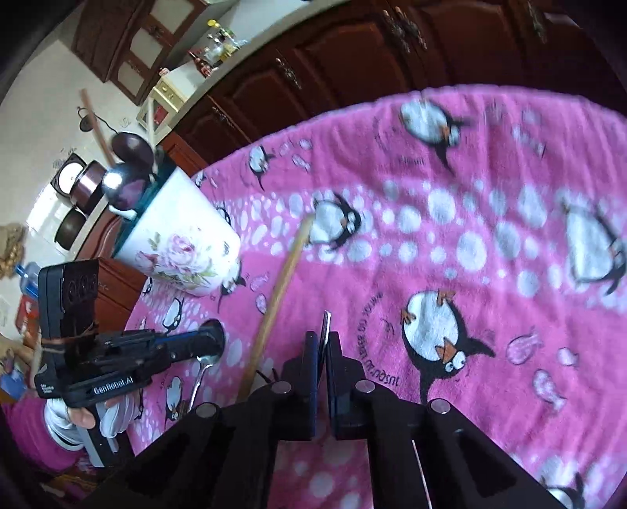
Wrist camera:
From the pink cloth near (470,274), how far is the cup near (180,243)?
222 millimeters
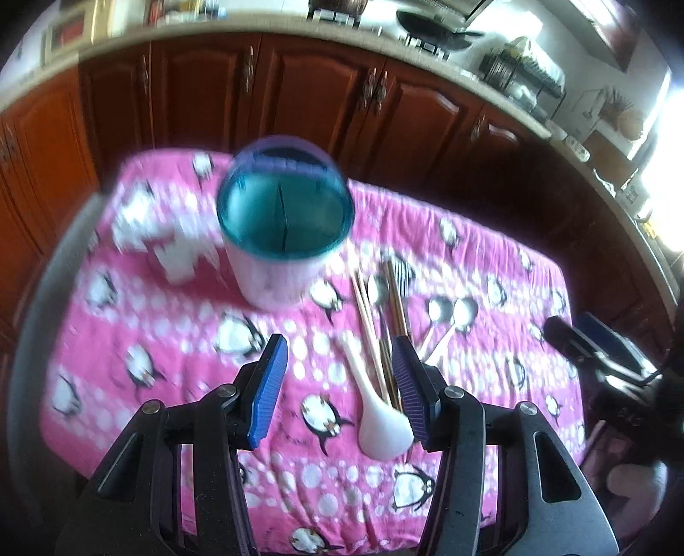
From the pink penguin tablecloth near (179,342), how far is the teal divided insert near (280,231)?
152 millimeters
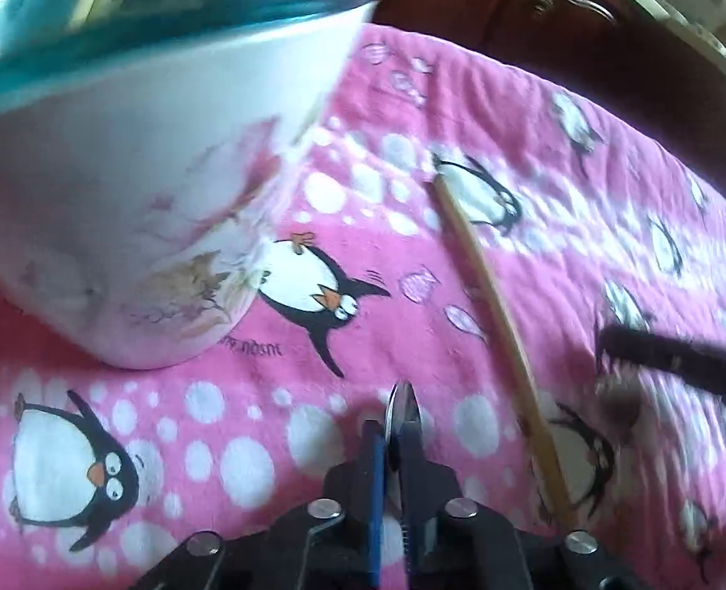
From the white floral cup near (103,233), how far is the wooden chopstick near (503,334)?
150 millimeters
